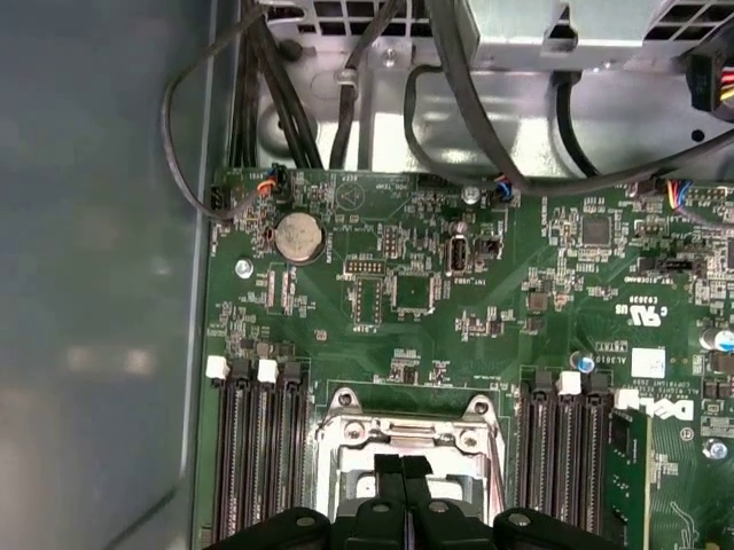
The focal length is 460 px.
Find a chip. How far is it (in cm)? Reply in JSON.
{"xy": [594, 228], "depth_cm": 18.6}
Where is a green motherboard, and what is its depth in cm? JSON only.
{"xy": [414, 292], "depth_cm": 18.9}
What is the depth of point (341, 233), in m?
0.193
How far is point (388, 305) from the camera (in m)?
0.190
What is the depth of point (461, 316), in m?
0.188
